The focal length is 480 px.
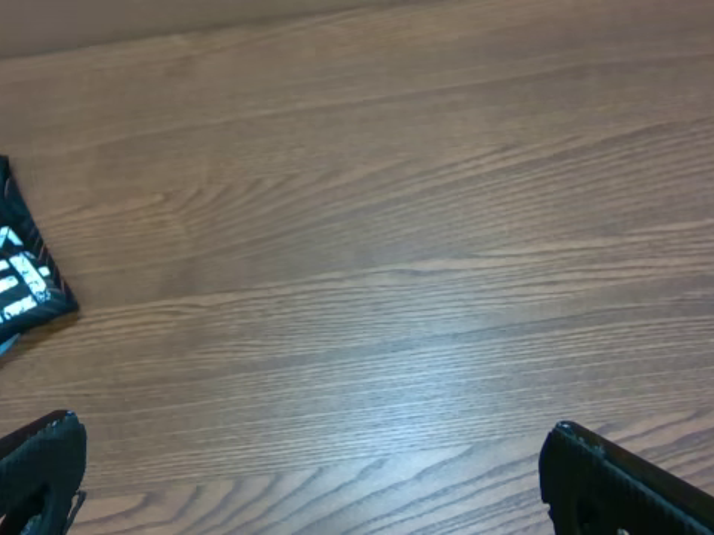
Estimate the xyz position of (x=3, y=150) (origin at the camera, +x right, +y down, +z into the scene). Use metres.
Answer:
(-0.394, -0.131, 0.505)

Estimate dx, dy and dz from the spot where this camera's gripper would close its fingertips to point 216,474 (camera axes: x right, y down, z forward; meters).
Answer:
(-0.099, 0.126, 0.267)

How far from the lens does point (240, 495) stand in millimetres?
356

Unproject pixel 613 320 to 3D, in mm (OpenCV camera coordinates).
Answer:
(218, 45, 429)

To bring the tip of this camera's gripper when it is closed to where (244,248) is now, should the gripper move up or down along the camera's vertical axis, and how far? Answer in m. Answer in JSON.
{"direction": "up", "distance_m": 0.052}

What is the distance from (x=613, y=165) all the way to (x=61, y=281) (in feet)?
1.777

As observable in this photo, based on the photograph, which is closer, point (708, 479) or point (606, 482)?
point (606, 482)

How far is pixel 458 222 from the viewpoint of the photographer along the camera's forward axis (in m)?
0.472

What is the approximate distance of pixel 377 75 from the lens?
1.847 feet

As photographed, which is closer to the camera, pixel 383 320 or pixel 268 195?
pixel 383 320

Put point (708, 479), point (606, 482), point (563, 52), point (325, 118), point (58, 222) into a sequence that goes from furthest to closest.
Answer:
point (563, 52), point (325, 118), point (58, 222), point (708, 479), point (606, 482)

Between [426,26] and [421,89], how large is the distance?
11.0 centimetres

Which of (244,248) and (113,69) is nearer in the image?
(244,248)

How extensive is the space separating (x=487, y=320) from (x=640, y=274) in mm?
147

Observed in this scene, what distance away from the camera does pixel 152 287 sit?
43.3cm

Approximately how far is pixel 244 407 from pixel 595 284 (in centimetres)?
32.3

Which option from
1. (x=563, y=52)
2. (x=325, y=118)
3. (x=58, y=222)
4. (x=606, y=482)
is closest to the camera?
(x=606, y=482)

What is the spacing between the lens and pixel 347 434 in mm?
379

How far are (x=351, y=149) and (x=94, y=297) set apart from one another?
29.4 centimetres

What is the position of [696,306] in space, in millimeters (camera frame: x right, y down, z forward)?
(290, 34, 436)

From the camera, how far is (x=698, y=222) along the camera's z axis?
1.564 ft

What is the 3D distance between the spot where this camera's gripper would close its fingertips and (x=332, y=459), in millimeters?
298

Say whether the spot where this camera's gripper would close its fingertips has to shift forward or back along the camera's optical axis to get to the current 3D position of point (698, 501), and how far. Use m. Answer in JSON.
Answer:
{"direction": "back", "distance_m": 0.028}

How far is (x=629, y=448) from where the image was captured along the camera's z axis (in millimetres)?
381

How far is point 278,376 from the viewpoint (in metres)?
0.398

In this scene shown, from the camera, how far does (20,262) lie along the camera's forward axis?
38.0cm

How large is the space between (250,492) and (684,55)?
0.654 m
